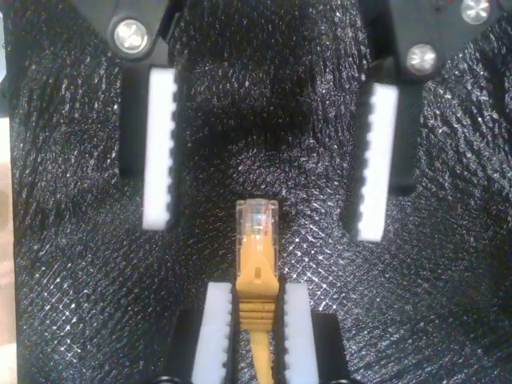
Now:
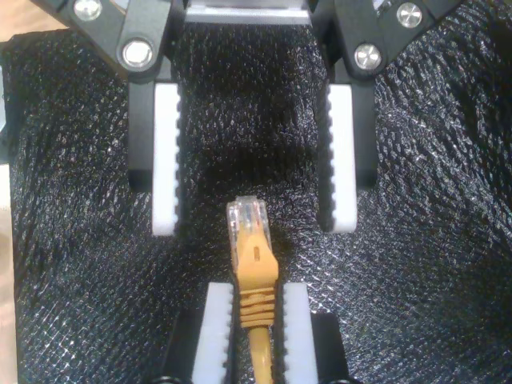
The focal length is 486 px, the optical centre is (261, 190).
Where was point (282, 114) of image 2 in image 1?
[300, 78]
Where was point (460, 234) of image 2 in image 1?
[479, 212]
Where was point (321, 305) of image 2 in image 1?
[331, 278]
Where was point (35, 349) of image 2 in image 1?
[35, 310]
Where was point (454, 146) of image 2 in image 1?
[480, 119]
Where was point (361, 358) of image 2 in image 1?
[369, 334]
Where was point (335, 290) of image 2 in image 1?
[346, 264]
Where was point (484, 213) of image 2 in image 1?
[505, 190]
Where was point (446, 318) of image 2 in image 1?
[458, 296]
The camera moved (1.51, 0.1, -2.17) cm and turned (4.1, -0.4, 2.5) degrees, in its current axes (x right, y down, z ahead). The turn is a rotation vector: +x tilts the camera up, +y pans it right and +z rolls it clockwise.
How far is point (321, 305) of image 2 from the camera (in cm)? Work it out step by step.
Same point in image 1: (331, 278)
Lens distortion: small
Without the rotation = (331, 278) rotated by (-4.1, 0.4, -2.5) degrees = (340, 311)
Parallax in x = 340 - 321 = 19 px
Pixels from centre = 340 - 261 = 79 px
Depth = (focal length × move right - pixels from centre × move ahead) / parallax = (486 × 1.51 - 79 × (-2.17)) / 19 = (733.86 - (-171.43)) / 19 = 905.29 / 19 = 47.6 cm
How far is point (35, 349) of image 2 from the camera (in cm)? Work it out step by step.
Same point in image 1: (35, 310)
Lens distortion: small
Without the rotation = (35, 310) rotated by (-4.1, 0.4, -2.5) degrees = (41, 357)
Parallax in y = 357 - 349 = 8 px, too small to triangulate
Depth by eye ≈ 47.7 cm
